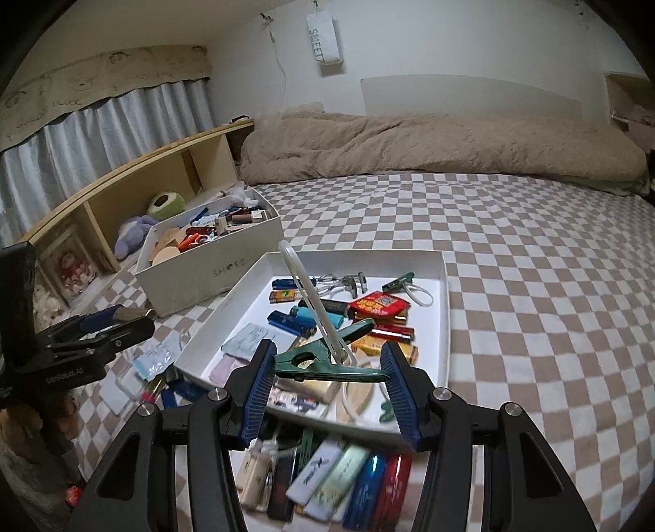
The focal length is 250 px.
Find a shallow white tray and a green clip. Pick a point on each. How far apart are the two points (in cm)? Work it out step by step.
Shallow white tray: pixel (246, 303), depth ≈ 41.1 cm
Green clip: pixel (396, 285), depth ≈ 36.2 cm
Gap across the image ≈ 24.2 cm
Depth gap = 41.1 - 36.2 = 4.9 cm
Distance = sqrt(gap across the image^2 + depth gap^2) = sqrt(24.2^2 + 4.9^2) = 24.7 cm
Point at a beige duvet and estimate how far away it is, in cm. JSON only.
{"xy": [299, 146], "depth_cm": 90.9}
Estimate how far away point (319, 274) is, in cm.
44.5
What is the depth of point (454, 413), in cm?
6.5
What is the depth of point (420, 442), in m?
0.062
